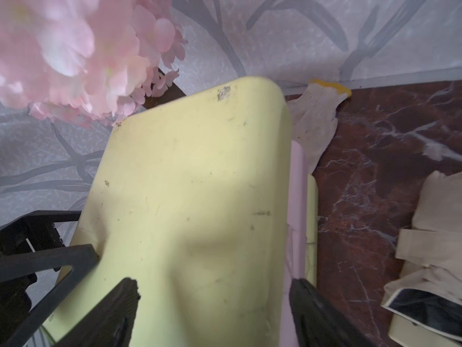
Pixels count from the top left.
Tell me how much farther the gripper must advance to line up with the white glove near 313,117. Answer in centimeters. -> 28.3 cm
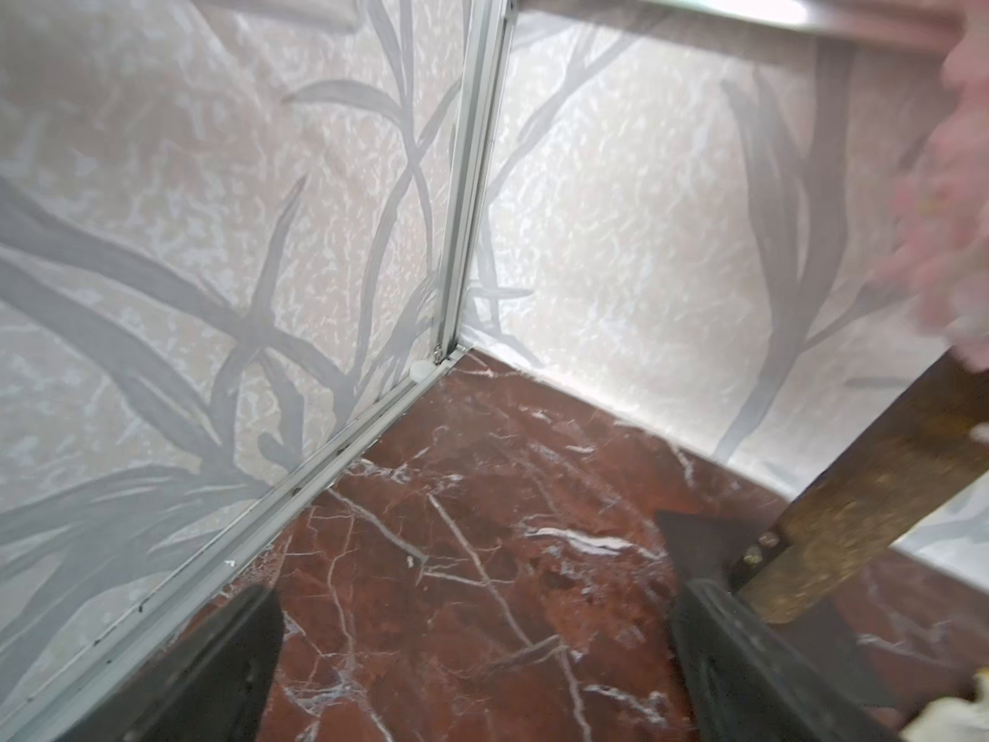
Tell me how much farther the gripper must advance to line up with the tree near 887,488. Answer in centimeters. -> 13.3 cm
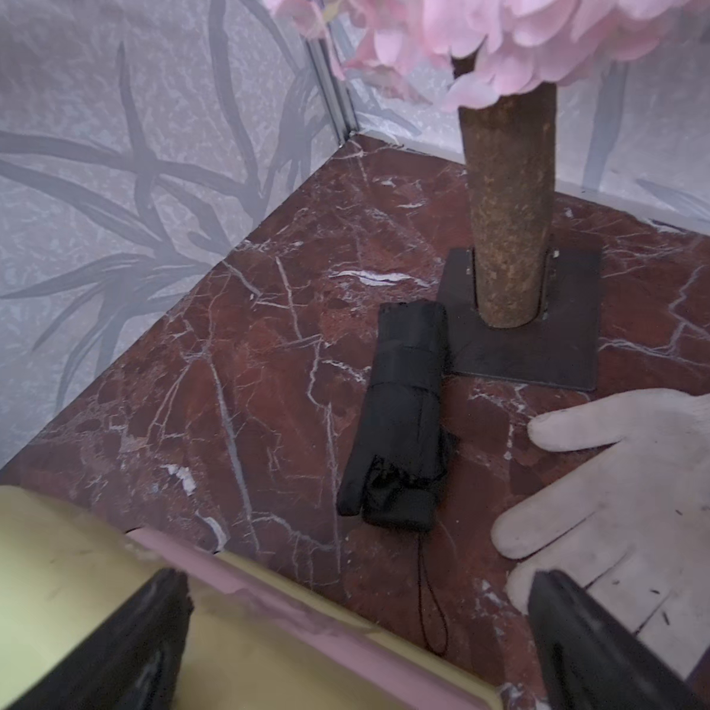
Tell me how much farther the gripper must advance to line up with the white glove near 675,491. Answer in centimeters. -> 13.9 cm
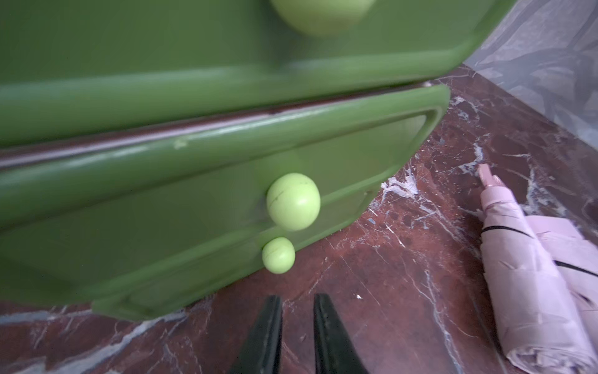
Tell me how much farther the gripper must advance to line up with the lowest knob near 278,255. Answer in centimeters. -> 4.4 cm
